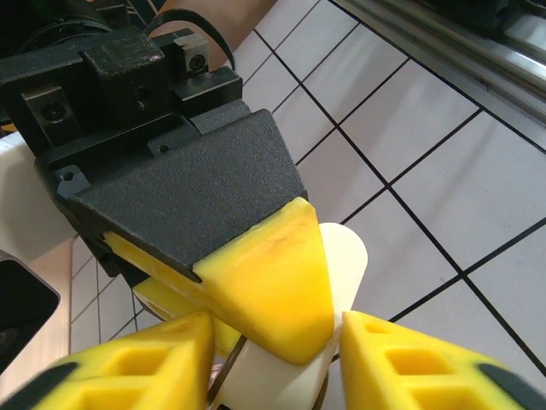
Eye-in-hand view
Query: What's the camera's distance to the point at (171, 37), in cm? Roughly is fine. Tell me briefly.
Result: The point at (171, 37) lies at roughly 11 centimetres from the camera.
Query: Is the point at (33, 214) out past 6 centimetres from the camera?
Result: Yep.
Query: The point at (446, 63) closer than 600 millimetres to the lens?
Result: Yep.
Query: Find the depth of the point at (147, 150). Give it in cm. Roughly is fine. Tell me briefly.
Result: The point at (147, 150) has a depth from the camera of 10 centimetres.
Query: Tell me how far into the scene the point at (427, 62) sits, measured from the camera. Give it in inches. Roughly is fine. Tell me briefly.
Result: Relative to the camera, the point at (427, 62) sits at a depth of 13 inches.
